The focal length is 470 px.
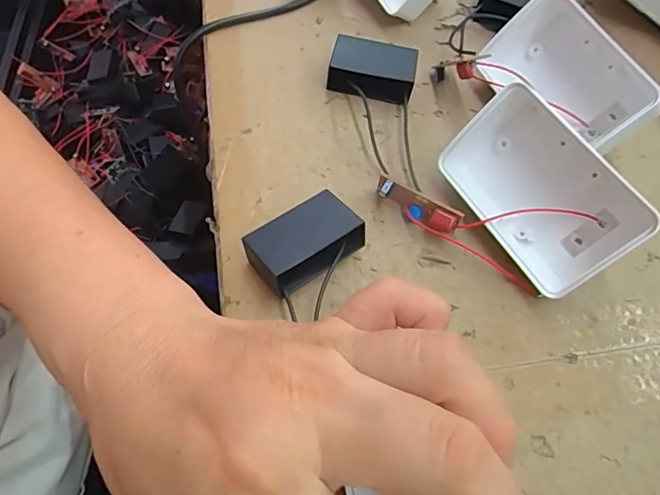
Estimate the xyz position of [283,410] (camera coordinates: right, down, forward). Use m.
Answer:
(-0.011, 0.040, 0.114)

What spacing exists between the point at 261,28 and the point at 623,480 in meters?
0.308

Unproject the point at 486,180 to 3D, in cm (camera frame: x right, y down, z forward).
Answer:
(8.3, -3.5, 24.9)

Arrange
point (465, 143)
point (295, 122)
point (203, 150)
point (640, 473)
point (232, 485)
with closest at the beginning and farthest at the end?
point (232, 485) < point (640, 473) < point (465, 143) < point (295, 122) < point (203, 150)

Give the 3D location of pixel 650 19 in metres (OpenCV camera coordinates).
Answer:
(0.216, -0.153, 0.317)

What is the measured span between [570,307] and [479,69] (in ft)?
0.457

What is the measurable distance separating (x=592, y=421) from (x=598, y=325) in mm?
45

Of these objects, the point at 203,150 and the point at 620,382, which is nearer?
the point at 620,382

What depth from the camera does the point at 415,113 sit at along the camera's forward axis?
0.898 ft

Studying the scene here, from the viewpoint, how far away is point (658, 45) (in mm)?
315

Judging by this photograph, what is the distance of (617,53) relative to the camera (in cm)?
23.3

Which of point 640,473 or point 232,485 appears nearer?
point 232,485

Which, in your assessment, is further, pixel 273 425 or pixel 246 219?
pixel 246 219

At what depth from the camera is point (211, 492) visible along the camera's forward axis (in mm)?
105

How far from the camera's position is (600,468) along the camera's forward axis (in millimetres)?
192

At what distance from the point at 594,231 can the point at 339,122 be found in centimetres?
14.2

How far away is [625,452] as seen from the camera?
7.69 inches

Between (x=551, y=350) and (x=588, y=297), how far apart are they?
3.5cm

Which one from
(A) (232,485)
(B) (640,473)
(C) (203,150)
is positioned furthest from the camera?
(C) (203,150)

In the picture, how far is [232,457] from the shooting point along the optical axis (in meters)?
0.105

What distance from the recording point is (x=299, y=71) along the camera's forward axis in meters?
0.285

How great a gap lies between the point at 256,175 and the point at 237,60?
0.089 metres

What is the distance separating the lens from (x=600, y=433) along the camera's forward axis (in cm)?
19.8
